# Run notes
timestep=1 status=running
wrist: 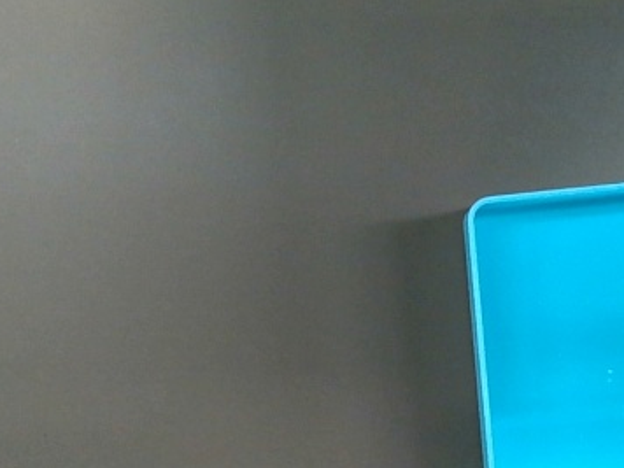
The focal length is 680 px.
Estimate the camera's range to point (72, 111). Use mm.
550

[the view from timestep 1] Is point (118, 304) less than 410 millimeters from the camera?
Nope.

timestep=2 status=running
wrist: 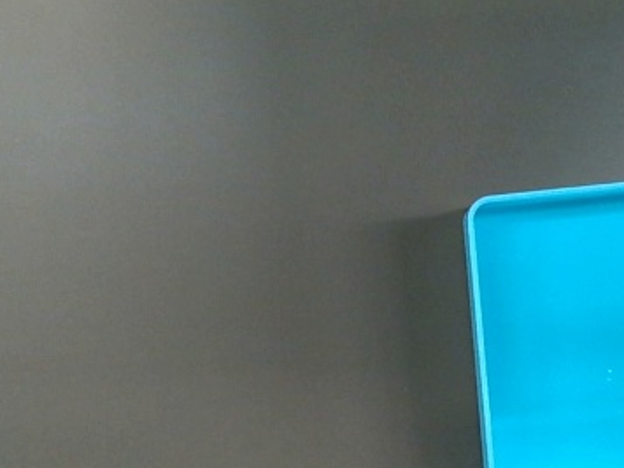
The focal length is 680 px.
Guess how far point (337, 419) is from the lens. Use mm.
539

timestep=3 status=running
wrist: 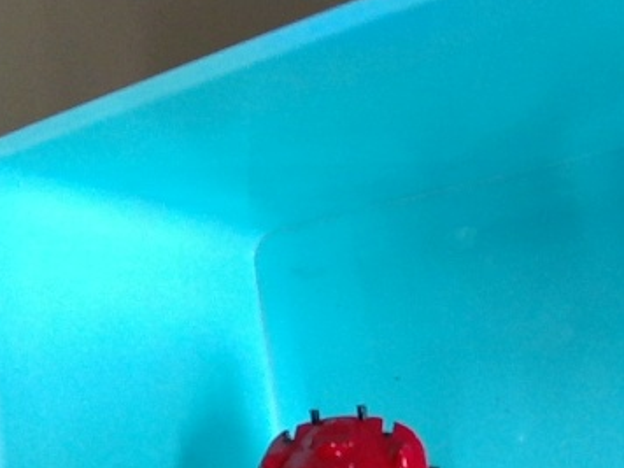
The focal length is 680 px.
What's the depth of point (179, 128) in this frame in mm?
158

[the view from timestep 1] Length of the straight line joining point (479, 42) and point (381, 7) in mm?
78

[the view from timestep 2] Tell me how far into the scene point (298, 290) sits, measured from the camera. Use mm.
537

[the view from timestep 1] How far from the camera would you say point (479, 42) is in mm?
516

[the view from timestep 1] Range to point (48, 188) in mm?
555

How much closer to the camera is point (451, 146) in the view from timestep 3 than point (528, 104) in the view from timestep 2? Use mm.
331

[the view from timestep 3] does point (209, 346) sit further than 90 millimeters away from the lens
Yep.

